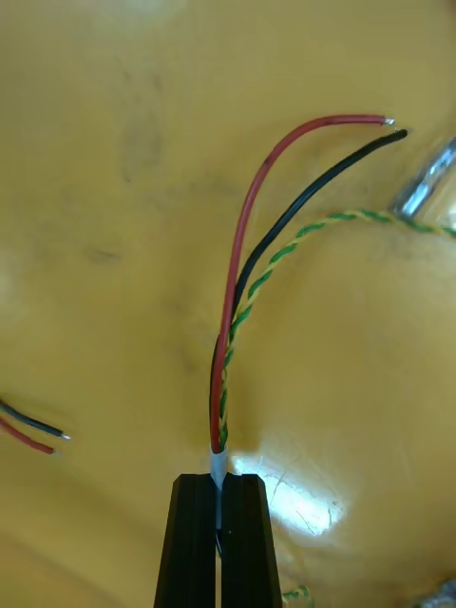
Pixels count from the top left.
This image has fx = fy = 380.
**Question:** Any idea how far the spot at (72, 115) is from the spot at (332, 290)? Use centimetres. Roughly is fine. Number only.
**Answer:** 8

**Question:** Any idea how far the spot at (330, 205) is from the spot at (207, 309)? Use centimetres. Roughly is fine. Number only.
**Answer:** 4

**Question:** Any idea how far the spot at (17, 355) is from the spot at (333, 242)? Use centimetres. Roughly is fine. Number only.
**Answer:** 9

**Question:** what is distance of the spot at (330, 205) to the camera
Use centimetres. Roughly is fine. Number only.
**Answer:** 9

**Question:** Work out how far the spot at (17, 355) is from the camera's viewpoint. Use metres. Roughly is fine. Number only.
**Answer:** 0.11

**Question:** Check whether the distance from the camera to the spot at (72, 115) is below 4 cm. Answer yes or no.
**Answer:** no

